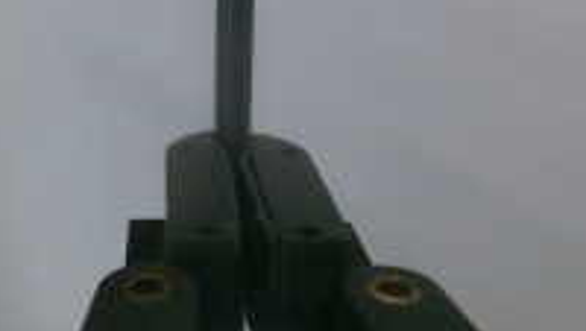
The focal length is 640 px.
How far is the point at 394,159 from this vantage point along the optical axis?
0.652ft

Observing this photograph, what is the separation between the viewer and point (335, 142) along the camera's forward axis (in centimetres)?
20.2

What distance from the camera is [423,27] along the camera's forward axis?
22.2 cm

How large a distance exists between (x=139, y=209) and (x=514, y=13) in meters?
0.137

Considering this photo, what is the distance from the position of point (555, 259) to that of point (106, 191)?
0.129 m

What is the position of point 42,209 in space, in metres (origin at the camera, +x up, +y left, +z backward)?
(-0.014, 0.081, -0.196)

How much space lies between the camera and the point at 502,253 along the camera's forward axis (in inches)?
7.20

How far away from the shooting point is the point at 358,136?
0.203m

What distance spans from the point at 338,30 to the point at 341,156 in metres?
0.050

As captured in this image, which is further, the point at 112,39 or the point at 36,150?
the point at 112,39

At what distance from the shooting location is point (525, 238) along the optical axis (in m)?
0.185

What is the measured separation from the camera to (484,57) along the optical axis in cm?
21.5

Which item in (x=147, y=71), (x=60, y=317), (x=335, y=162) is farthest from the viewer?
(x=147, y=71)

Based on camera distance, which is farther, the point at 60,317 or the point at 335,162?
the point at 335,162

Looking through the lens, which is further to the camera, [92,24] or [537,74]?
[92,24]

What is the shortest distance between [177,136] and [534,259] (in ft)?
0.358

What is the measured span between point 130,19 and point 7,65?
5.1 centimetres

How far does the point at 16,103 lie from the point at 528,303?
174 mm

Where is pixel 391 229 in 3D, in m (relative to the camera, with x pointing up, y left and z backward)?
(-0.018, -0.027, -0.188)

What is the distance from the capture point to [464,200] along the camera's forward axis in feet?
0.626

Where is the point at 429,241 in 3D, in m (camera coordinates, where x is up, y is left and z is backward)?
(-0.021, -0.036, -0.186)

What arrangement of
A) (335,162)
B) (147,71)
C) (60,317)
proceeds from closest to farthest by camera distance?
(60,317), (335,162), (147,71)

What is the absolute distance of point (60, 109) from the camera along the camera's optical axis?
0.216 metres
